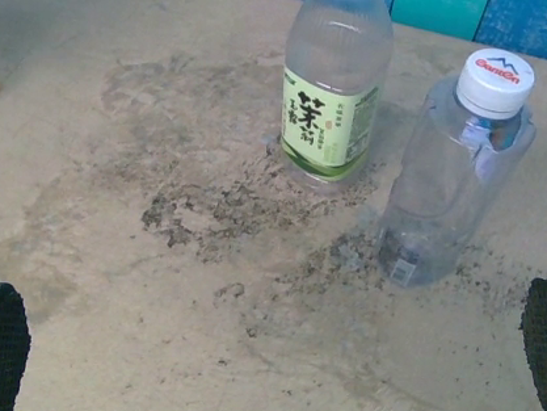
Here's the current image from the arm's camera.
1. If the slim bluish bottle at (450, 177) is handed over to where the green-labelled bottle at (335, 84) sits, which way does it travel in the image, right or left? Return JSON.
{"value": "left"}
2. With x set to the slim bluish bottle at (450, 177)'s center column, would img[:, x:] contain the green-labelled bottle at (335, 84)'s center? Return JSON.
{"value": "no"}
